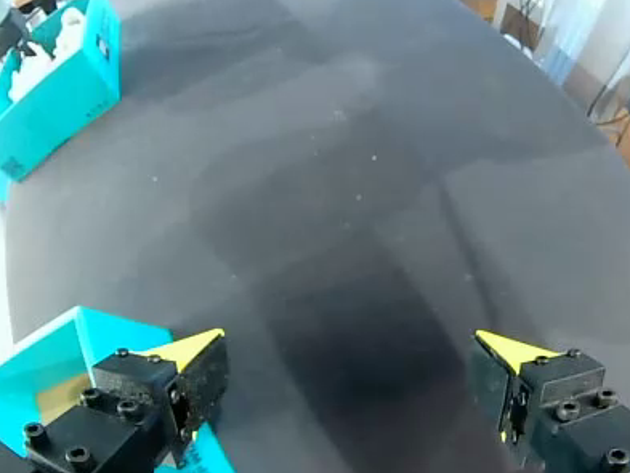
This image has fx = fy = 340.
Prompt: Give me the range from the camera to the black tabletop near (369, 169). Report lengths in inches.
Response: 15 inches.

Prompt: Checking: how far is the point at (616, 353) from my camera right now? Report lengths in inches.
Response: 10 inches.

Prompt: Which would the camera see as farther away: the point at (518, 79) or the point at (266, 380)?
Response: The point at (518, 79).

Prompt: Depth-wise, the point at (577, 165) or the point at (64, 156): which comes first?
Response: The point at (577, 165).

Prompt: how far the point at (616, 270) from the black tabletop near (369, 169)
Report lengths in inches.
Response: 13 inches.

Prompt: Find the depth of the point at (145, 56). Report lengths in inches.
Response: 21 inches.

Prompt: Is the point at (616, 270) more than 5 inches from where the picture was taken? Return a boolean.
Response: True

